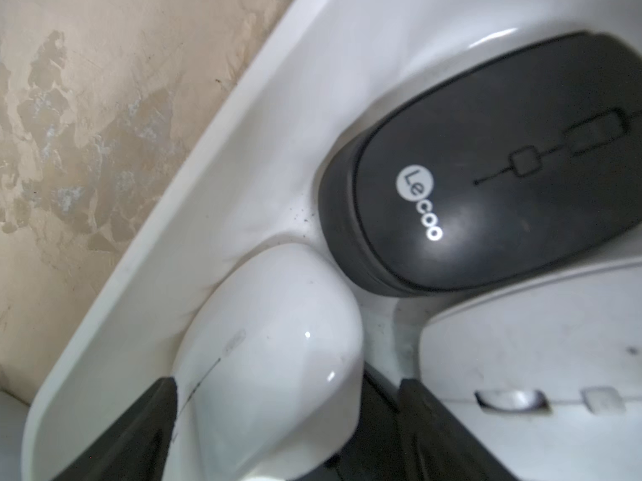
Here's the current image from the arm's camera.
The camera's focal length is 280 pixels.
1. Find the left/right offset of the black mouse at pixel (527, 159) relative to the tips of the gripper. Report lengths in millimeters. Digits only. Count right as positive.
+60
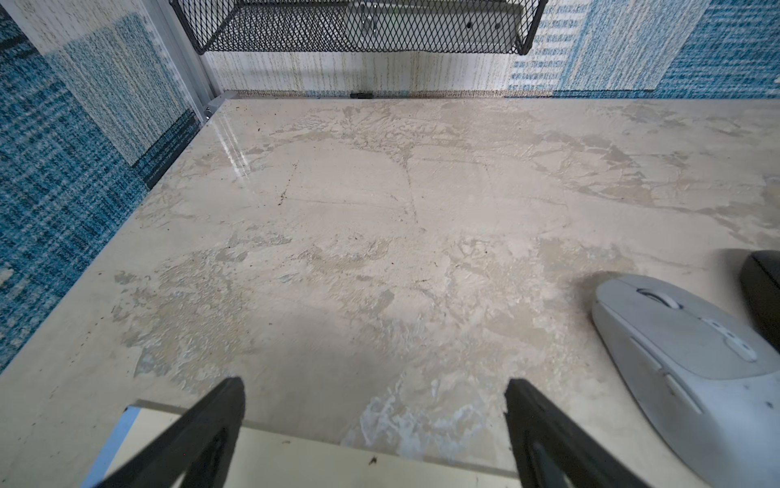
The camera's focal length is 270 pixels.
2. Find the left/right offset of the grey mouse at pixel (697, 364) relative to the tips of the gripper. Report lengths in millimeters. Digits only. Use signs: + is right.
+148
